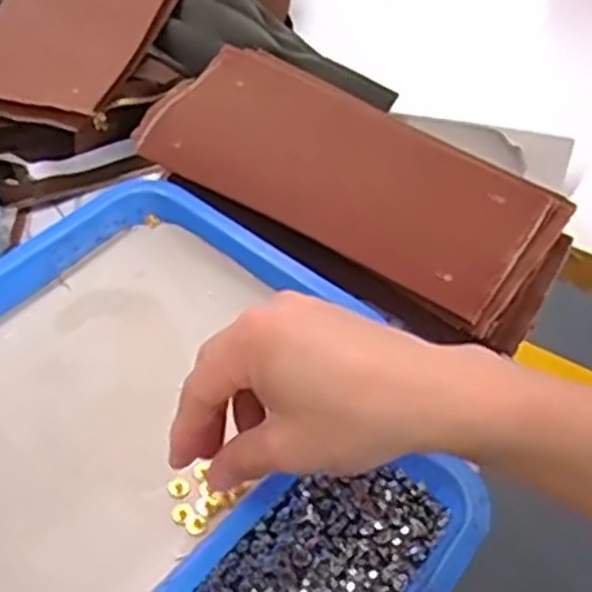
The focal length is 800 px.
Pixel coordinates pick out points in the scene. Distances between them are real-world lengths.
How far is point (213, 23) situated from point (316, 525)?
0.402 meters

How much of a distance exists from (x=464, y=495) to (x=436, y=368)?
144 mm

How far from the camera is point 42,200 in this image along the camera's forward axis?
0.577 metres

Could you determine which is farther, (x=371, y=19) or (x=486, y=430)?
(x=371, y=19)

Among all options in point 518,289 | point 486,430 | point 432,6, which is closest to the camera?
point 486,430

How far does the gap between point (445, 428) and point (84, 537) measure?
20.0 centimetres

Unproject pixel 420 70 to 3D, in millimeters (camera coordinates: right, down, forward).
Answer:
(159, -289, 1045)

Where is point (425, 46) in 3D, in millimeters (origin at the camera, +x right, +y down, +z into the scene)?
(163, -315, 1028)

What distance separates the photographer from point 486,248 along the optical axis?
48.9 cm

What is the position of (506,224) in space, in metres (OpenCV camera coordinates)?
(0.129, -0.044, 0.501)

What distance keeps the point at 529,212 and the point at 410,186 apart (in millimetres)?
75

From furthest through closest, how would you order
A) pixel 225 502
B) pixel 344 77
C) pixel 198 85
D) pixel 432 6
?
pixel 432 6 → pixel 344 77 → pixel 198 85 → pixel 225 502

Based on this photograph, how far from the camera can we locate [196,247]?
0.515 m

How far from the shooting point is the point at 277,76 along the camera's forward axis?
1.864 feet

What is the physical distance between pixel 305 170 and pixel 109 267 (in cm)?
13.9

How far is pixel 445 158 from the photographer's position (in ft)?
1.733

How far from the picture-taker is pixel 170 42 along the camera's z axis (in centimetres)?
64.5

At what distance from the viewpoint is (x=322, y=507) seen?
1.450 feet

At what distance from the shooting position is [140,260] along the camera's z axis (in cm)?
50.8

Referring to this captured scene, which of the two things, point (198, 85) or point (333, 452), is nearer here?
point (333, 452)

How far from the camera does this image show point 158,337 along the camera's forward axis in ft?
1.567

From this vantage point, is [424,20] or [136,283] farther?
[424,20]

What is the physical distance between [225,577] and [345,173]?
0.253 metres
